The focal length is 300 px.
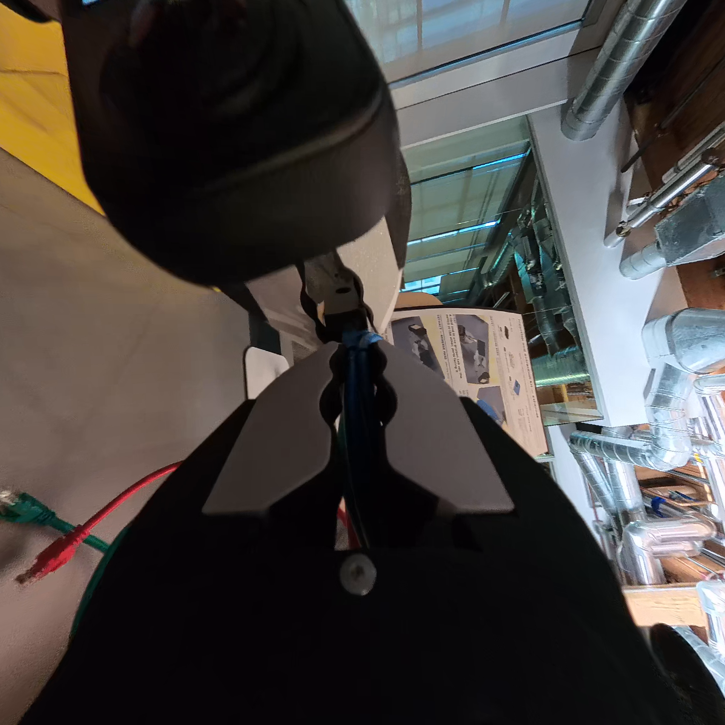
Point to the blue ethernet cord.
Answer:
[355, 388]

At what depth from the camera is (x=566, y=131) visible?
273.5 cm

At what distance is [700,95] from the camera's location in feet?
7.724

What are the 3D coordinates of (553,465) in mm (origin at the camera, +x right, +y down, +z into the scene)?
(2274, 1228, 3617)

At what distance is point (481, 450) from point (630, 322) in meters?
3.260

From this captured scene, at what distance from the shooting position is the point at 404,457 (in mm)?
75

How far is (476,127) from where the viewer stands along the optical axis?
2800mm

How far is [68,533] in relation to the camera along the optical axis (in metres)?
0.216

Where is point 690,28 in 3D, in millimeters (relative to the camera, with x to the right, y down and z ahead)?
(2489, -2532, 2306)

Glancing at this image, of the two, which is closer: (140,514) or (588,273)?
(140,514)

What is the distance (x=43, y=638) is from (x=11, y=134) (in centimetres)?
35.4

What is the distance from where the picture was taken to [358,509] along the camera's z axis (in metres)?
0.102

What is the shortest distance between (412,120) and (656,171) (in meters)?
2.160

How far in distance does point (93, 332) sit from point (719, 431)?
3.142m

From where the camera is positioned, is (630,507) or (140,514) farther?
(630,507)

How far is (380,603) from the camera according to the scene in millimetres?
47

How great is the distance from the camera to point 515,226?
4.347m

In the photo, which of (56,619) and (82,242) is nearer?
(56,619)
